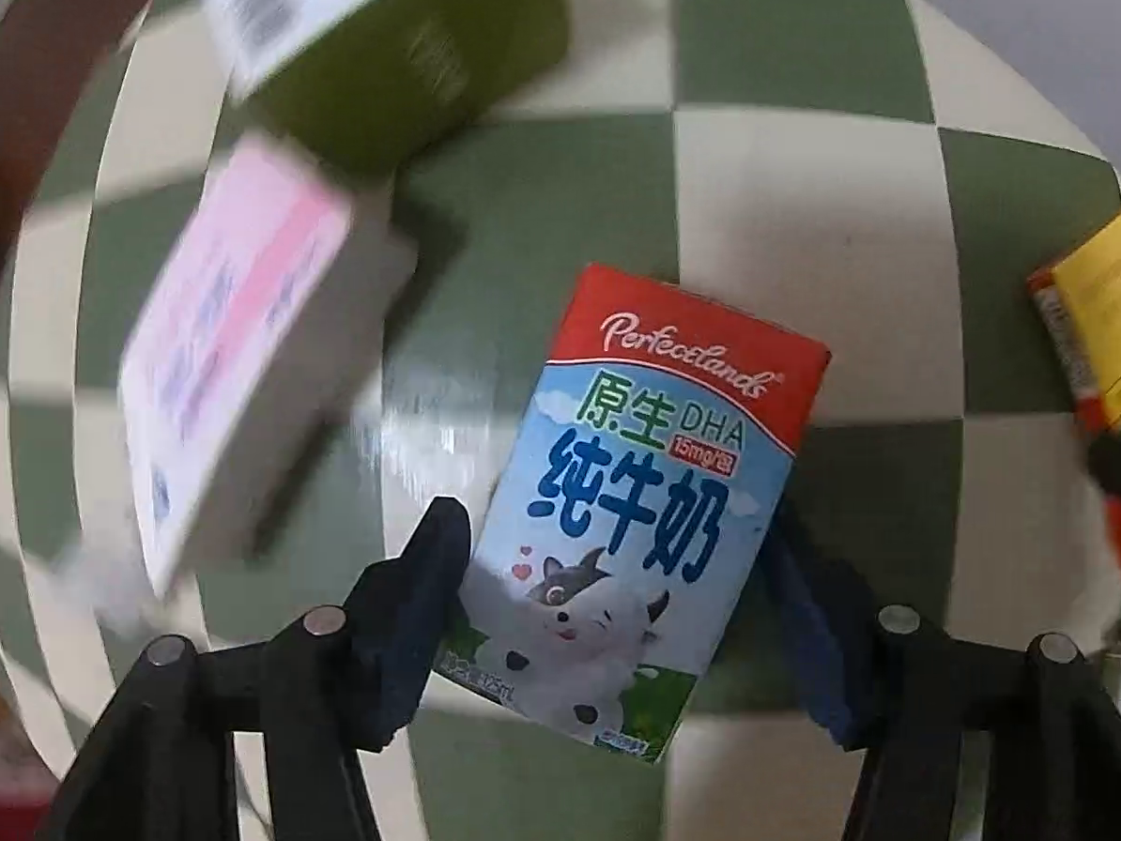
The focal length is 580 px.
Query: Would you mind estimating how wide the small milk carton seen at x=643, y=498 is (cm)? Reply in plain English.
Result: Roughly 4.5 cm.
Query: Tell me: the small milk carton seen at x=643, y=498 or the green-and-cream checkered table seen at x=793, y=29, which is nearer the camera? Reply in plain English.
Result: The small milk carton, by the look of it.
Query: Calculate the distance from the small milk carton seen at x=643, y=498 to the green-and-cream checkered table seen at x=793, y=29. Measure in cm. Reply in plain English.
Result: About 13.0 cm.
